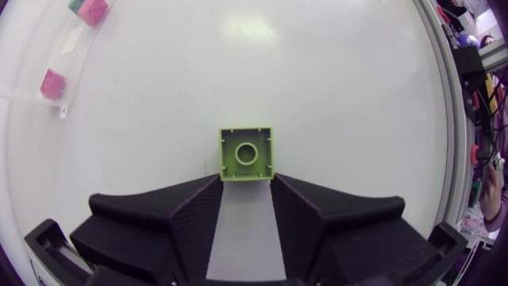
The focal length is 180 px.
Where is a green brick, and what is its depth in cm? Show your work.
Pixel: (247, 155)
Opposite edges: (220, 154), (271, 154)
Size in the image = 271 - 220 = 51 px
Real size ≈ 3.1 cm
Distance = focal length · real size / size in the image = 180 · 3.1 / 51 = 10.9 cm
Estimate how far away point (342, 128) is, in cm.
12.9
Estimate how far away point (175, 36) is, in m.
0.133
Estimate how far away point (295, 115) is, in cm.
12.9
